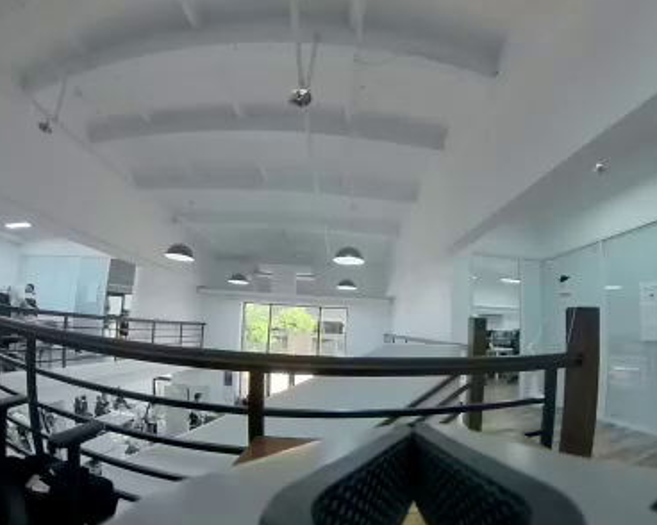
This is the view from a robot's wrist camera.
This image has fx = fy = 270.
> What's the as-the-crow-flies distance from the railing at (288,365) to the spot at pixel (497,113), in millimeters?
2884 millimeters
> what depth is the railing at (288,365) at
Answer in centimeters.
108 centimeters
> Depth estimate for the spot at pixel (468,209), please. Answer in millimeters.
2816 millimeters
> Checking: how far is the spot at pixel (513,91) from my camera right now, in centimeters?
190 centimeters
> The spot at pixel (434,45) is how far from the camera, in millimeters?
2272 millimeters
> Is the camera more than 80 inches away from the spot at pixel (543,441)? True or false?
false
